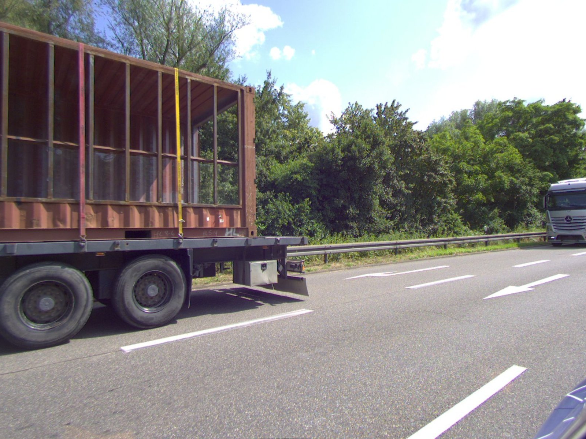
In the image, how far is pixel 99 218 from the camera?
15.9 feet

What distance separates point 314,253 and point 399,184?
11039mm

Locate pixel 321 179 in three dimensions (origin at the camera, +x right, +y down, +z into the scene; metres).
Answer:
(1.35, -1.84, 17.28)

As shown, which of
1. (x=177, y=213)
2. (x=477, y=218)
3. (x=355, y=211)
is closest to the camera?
(x=177, y=213)

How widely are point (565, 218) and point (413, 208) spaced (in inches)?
339

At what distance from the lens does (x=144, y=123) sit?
24.8 ft

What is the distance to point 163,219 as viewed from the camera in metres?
5.37

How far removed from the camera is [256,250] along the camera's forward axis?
7.03 m

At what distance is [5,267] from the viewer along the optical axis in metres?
4.65

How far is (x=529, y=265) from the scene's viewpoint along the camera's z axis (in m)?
12.0

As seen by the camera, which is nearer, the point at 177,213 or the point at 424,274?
the point at 177,213

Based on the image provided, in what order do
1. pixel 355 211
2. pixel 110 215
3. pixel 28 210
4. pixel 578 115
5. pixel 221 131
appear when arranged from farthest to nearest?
1. pixel 578 115
2. pixel 355 211
3. pixel 221 131
4. pixel 110 215
5. pixel 28 210

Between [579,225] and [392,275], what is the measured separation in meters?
16.9

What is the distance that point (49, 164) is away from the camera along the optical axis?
6.49 metres

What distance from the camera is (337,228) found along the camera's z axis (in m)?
18.1

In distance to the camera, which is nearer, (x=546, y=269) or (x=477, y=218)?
(x=546, y=269)

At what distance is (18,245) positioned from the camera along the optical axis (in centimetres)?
426

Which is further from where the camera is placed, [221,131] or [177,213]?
[221,131]

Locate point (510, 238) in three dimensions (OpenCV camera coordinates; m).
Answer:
(13.66, 1.16, 23.10)

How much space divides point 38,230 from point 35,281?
0.60 m

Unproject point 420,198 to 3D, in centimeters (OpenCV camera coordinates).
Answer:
(790, -128, 2271)

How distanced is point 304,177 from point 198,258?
11.0 meters

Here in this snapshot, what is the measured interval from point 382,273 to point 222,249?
5748 mm
